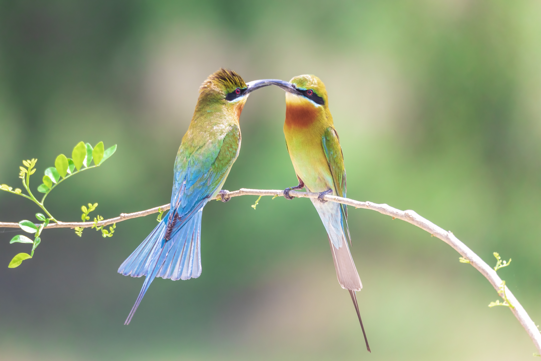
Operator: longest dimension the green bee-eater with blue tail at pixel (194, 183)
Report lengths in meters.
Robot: 0.242
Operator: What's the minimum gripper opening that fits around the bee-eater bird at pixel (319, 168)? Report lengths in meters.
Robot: 0.060
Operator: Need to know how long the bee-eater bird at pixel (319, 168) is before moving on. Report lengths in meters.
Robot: 0.272
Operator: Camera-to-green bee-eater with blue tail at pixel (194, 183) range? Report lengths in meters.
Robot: 0.547
